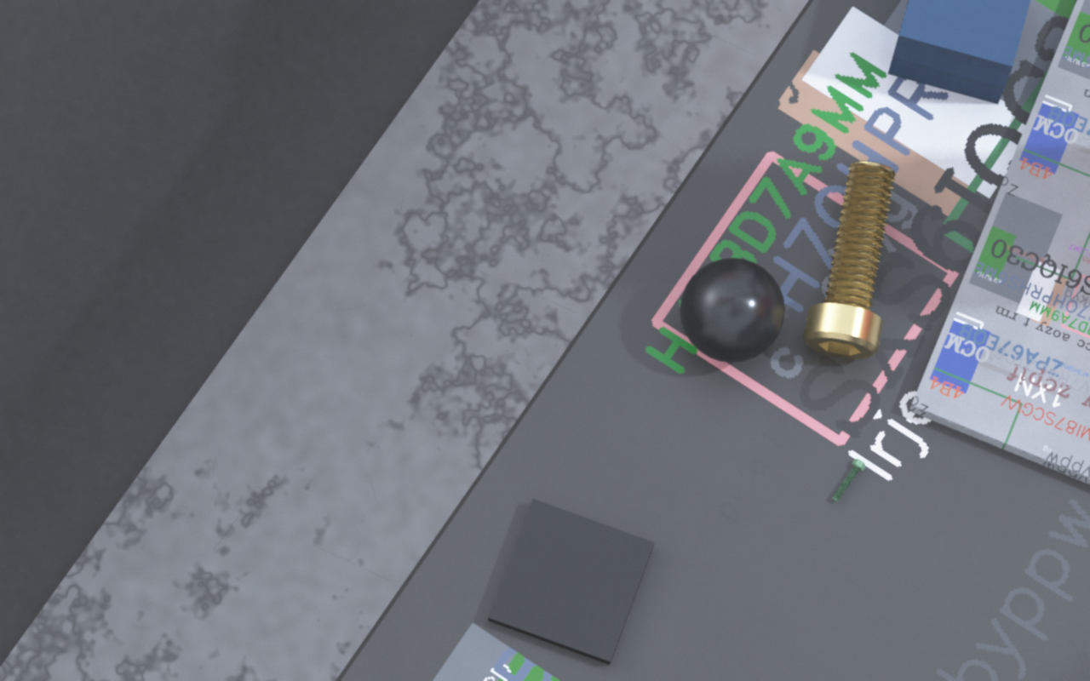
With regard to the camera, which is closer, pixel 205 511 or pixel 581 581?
pixel 581 581

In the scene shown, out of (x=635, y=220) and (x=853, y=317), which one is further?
(x=635, y=220)

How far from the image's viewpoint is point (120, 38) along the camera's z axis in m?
1.90

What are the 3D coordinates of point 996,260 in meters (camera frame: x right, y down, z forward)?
(0.186, -0.033, 1.701)

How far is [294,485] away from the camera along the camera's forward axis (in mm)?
2483

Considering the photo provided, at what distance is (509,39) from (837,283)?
90.2 cm

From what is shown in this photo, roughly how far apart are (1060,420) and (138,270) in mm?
664

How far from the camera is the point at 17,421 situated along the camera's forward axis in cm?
214.5

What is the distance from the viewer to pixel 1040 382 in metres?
1.69

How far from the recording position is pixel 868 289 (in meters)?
1.69

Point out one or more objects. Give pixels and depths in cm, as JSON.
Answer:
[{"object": "ball", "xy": [732, 310], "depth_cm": 166.0}]

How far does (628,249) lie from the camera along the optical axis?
2.53 meters

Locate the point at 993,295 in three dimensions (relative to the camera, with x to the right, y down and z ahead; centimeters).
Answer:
(18.4, -1.8, 169.7)

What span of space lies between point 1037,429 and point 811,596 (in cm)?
11.5

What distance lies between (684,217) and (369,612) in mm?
795

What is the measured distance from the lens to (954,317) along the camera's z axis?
5.558ft

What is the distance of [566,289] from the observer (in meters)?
2.52
